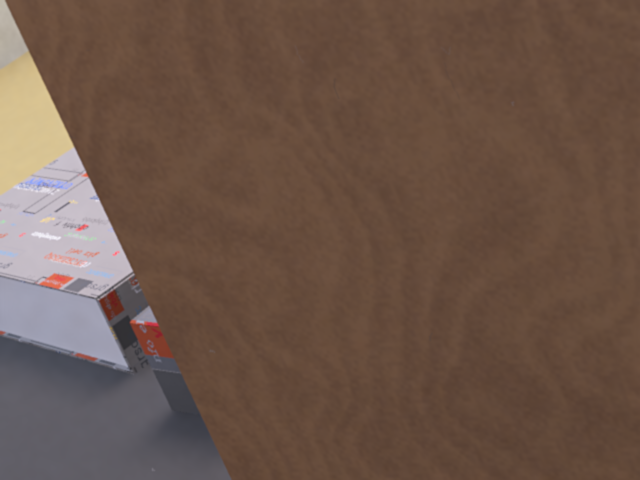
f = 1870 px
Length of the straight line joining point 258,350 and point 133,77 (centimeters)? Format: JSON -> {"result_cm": 6.6}
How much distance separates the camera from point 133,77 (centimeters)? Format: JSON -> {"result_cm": 37.1}
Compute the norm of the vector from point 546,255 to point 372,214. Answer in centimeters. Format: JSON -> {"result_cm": 3.6}
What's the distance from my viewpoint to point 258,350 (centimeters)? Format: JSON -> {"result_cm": 39.7}
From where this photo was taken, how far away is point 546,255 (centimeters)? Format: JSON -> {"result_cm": 34.8}
